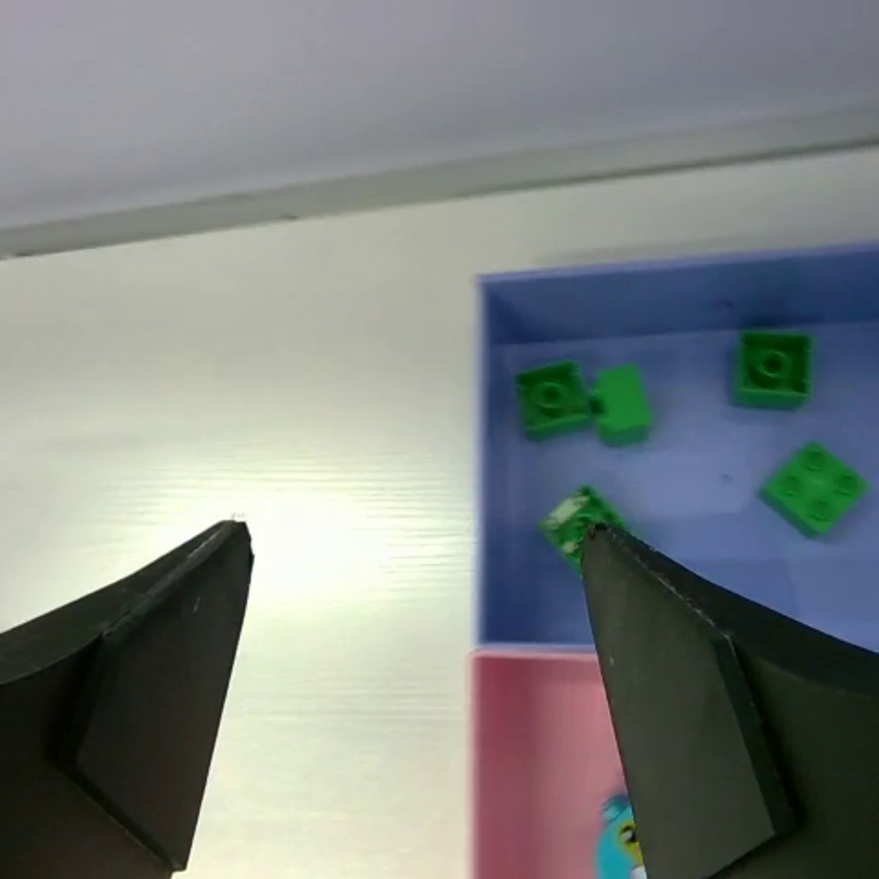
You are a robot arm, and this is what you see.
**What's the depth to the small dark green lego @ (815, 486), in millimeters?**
Roughly 321 mm

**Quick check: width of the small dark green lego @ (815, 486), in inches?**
Roughly 1.3 in

